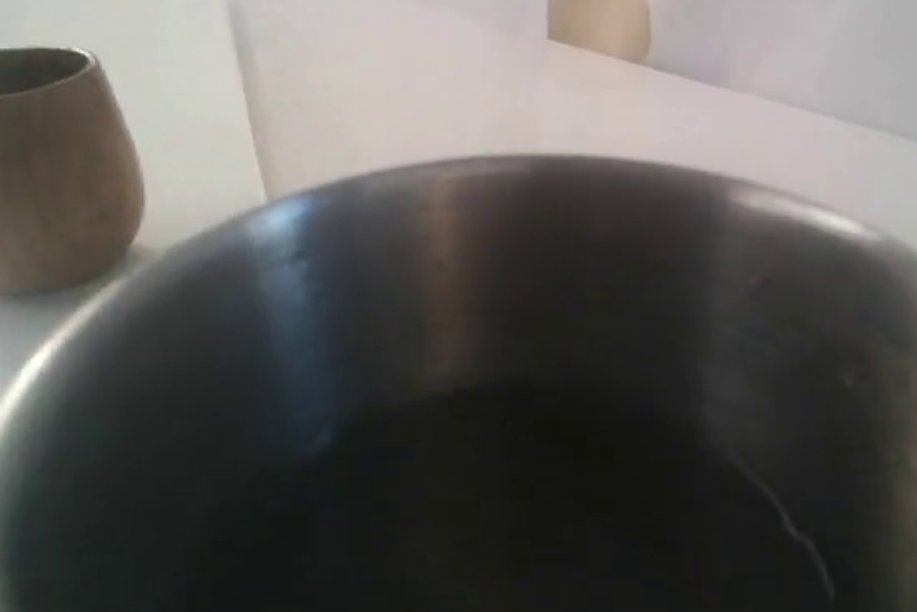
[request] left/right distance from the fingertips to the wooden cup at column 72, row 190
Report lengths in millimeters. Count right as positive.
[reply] -160
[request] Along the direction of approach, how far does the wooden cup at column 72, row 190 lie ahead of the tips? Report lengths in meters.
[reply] 0.180
